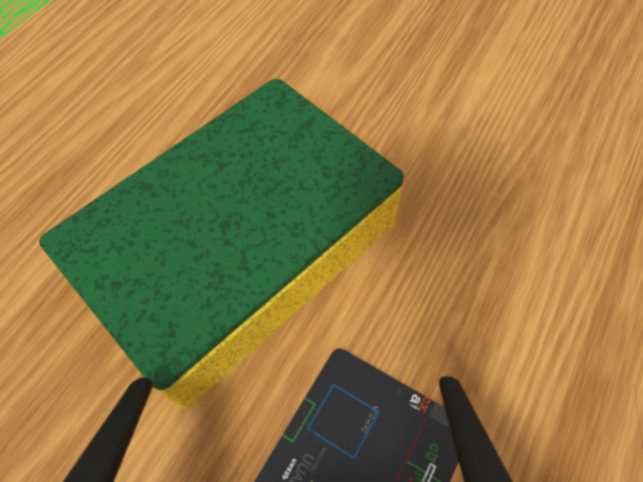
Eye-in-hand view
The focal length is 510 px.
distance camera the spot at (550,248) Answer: 204 mm
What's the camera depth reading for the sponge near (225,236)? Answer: 170 mm
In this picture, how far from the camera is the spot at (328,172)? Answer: 182 mm
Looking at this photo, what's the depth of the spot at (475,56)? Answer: 259 mm
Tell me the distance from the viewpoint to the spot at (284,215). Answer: 174 mm
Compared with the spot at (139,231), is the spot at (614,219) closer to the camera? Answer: no
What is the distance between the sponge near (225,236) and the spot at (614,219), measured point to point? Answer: 158 mm
